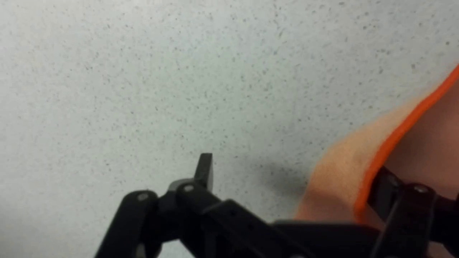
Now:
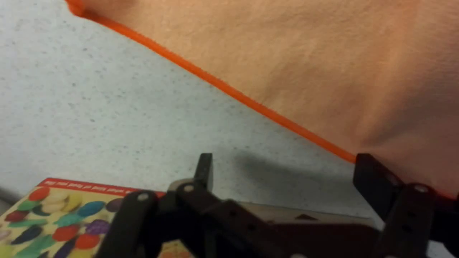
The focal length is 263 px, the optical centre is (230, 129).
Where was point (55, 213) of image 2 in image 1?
out of view
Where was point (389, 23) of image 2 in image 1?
out of view
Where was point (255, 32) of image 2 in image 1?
out of view
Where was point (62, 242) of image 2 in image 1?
out of view
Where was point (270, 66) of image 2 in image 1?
out of view
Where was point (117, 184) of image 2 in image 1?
out of view
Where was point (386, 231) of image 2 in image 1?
on the gripper
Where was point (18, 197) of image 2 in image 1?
out of view
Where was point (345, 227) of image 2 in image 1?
on the gripper
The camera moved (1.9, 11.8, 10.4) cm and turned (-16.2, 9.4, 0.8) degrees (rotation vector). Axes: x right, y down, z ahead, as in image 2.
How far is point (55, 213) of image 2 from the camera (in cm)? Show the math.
In image 1: out of view, so can't triangulate
Depth by eye ≈ 19.9 cm
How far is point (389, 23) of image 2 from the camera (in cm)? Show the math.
In image 1: out of view, so can't triangulate
Depth by eye ≈ 12.9 cm
